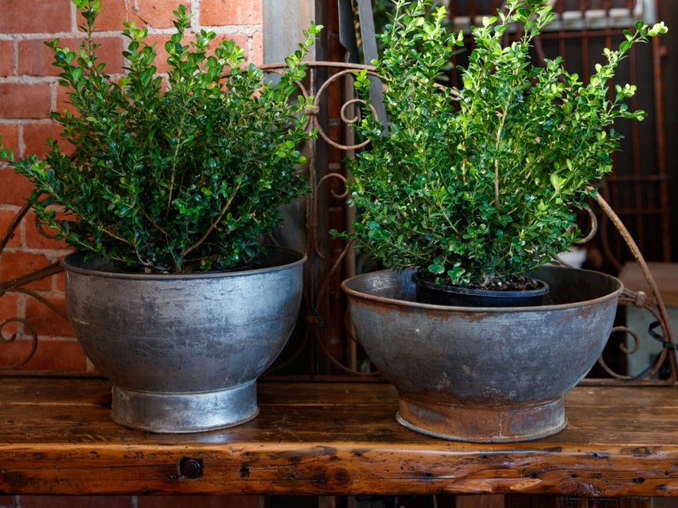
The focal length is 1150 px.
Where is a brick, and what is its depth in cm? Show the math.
Location: (45, 55)
Endpoints: (17, 59), (121, 49)
Apparent size = sqrt((121 - 17)**2 + (59 - 49)**2) = 104 px
Real size ~ 20.1 cm
Depth = focal length * real size / apparent size = 1150 * 20.1 / 104 = 222.3 cm
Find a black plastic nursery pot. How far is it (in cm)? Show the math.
Location: (476, 295)
Endpoints: (415, 292), (545, 295)
Apparent size = sqrt((545 - 415)**2 + (295 - 292)**2) = 130 px
Real size ~ 20.0 cm
Depth = focal length * real size / apparent size = 1150 * 20.0 / 130 = 176.9 cm
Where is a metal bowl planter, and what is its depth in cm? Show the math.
Location: (484, 352)
Endpoints: (368, 354), (602, 350)
Apparent size = sqrt((602 - 368)**2 + (354 - 350)**2) = 234 px
Real size ~ 35.3 cm
Depth = focal length * real size / apparent size = 1150 * 35.3 / 234 = 173.5 cm
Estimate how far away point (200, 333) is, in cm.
177.0
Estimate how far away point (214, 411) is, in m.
1.85
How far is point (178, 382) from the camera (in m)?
1.80
